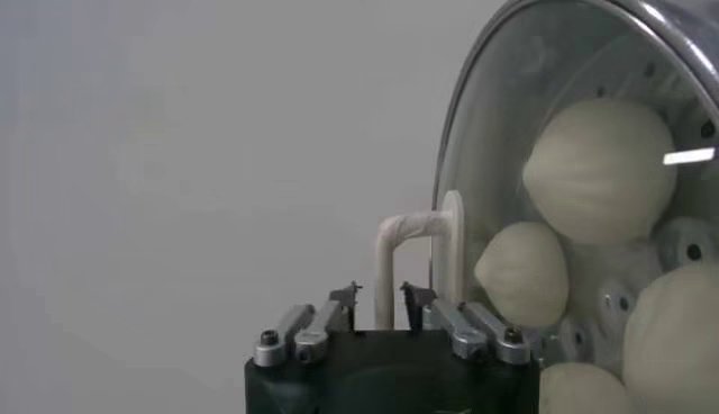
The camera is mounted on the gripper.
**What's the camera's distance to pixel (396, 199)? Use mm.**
~511 mm

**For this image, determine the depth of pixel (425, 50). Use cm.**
~50.6 cm

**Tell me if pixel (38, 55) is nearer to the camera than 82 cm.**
yep

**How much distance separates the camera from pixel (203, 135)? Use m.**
~0.487 m

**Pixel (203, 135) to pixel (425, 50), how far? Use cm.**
~32.0 cm

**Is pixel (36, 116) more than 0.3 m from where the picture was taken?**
yep

